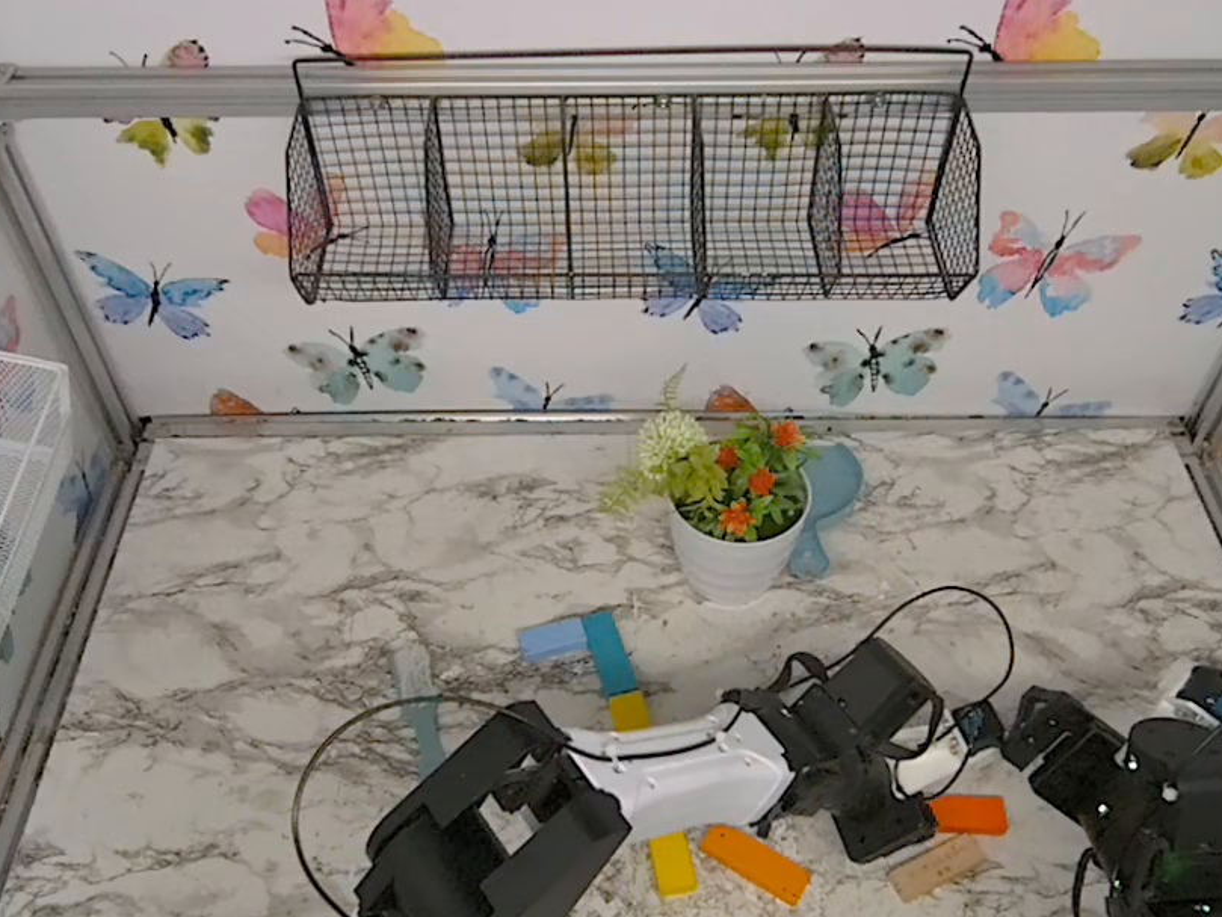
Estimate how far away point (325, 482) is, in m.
1.19
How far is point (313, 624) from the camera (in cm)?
107.6
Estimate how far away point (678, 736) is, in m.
0.66
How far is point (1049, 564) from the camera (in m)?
1.12
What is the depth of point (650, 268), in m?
1.12
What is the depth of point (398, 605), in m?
1.09
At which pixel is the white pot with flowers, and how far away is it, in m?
(734, 496), 0.989 m
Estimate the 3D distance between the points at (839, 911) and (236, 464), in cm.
75.7
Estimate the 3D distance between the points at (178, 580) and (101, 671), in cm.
11.3
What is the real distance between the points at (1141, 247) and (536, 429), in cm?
64.1
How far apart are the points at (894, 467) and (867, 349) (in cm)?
12.9
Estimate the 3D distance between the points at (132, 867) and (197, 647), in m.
0.22
